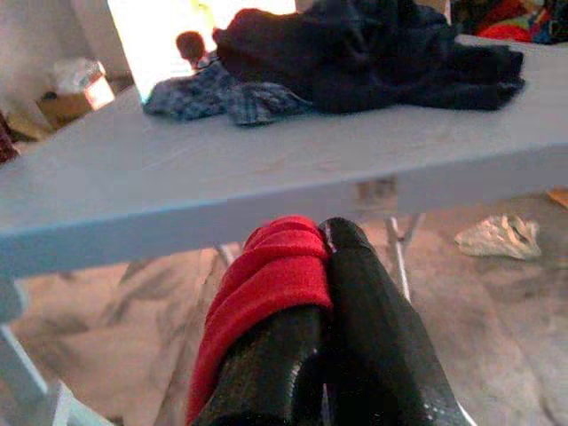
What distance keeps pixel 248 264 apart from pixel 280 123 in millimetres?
325

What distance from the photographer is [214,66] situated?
1.545 ft

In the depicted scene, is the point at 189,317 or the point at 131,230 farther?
the point at 189,317

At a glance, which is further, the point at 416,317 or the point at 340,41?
the point at 340,41

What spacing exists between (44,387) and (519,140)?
2.757 feet

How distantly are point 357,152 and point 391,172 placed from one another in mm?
47

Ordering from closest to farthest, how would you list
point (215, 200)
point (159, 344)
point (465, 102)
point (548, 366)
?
point (215, 200) < point (465, 102) < point (548, 366) < point (159, 344)

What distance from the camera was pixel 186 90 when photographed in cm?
47.6

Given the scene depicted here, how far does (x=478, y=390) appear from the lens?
83.1cm

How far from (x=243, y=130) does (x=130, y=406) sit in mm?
890

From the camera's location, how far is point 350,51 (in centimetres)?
35.0

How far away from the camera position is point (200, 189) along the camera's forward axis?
0.916 ft

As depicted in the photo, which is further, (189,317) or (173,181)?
(189,317)

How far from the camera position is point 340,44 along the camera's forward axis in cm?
35.0

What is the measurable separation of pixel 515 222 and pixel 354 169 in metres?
1.252

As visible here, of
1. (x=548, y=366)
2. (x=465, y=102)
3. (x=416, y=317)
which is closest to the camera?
(x=416, y=317)

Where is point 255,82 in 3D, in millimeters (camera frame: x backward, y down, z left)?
(-385, -137, 32)

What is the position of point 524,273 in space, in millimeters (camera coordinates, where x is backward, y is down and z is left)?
(-1098, 200, -738)

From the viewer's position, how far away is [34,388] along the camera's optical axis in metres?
0.652

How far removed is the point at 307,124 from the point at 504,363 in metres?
0.863

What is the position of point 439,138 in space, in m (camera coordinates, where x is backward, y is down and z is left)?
(-0.292, -0.057, -0.127)

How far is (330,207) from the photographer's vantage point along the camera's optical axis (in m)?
0.263

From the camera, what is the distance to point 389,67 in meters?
0.360
